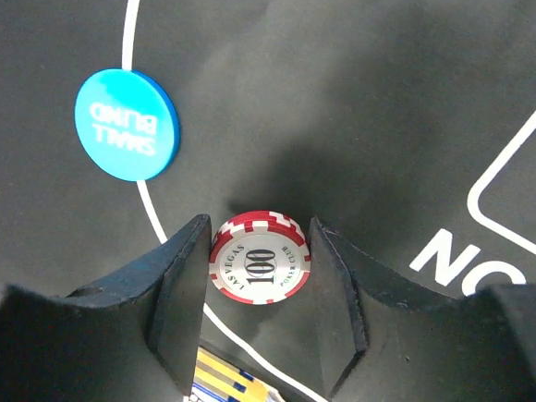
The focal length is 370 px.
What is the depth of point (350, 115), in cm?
13.8
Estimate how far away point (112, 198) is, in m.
0.181
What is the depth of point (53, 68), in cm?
16.5
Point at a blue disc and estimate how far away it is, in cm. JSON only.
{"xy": [127, 124], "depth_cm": 15.9}
